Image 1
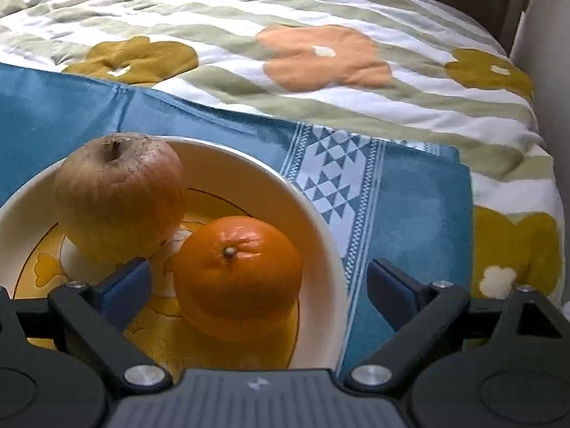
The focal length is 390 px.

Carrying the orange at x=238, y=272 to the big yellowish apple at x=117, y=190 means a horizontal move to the left in the frame.
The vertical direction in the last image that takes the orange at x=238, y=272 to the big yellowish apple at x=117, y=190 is up.
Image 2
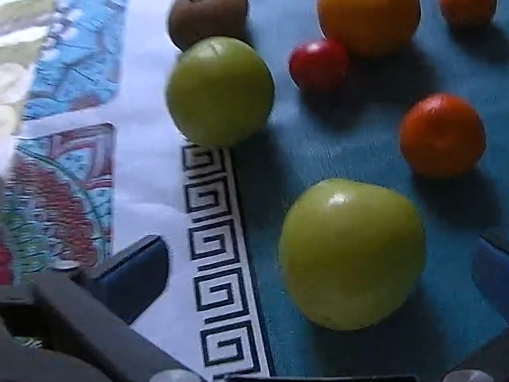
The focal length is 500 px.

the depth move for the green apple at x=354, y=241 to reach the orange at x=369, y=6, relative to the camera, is farther
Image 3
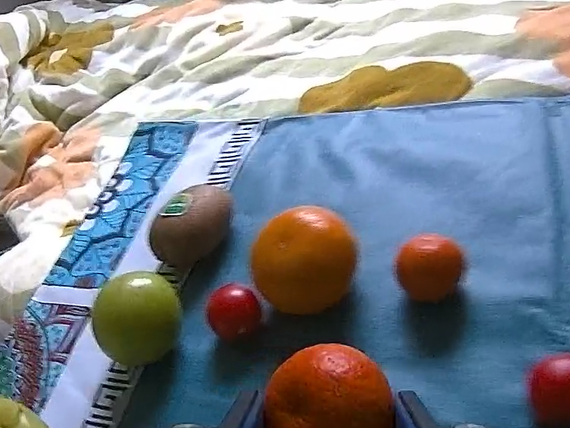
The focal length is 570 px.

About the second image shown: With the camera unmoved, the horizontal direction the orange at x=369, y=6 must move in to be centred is left.
